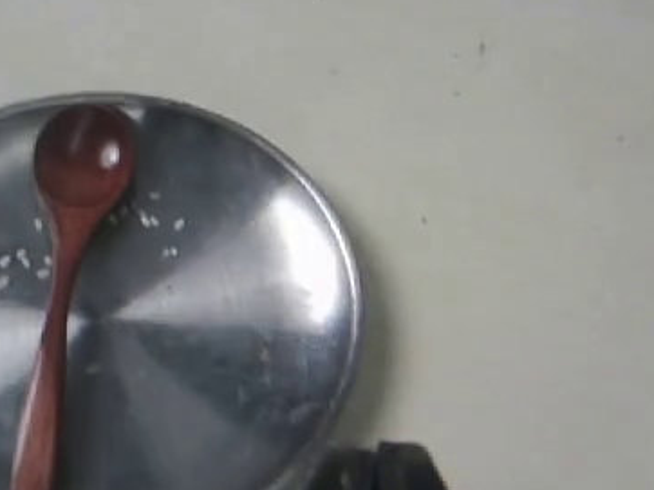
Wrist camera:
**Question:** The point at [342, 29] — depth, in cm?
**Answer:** Roughly 46.2 cm from the viewpoint.

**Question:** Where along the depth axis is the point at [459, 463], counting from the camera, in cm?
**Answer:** 35.0 cm from the camera.

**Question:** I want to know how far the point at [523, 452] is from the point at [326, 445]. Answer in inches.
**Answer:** roughly 3.2 in

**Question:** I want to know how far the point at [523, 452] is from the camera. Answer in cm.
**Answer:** Depth: 35.6 cm.

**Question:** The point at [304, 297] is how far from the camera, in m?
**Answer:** 0.368 m from the camera.

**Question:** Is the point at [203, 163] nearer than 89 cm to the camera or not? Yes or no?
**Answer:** yes

